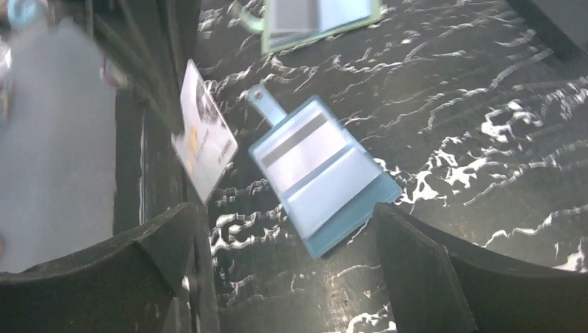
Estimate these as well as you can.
closer: the spot at pixel (299,7) or the spot at pixel (260,222)	The spot at pixel (260,222)
the spot at pixel (379,91) depth from viewpoint	0.35 meters
camera range to the spot at pixel (306,104)	0.37 meters
the spot at pixel (447,14)/the spot at pixel (448,320) farther from lens	The spot at pixel (447,14)
the spot at pixel (387,15) distance to camera	0.38 meters
